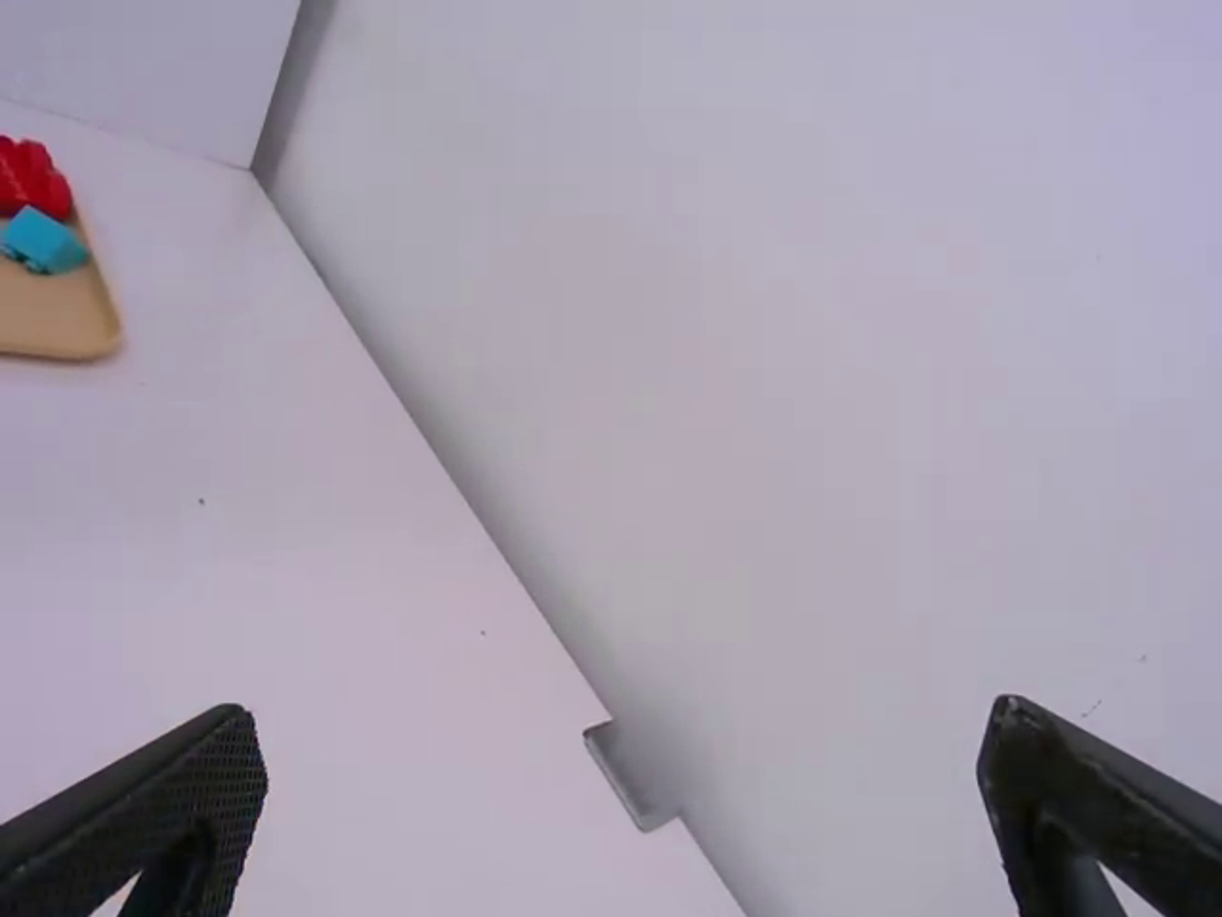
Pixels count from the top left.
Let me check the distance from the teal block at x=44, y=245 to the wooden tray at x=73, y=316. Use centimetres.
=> 5.5
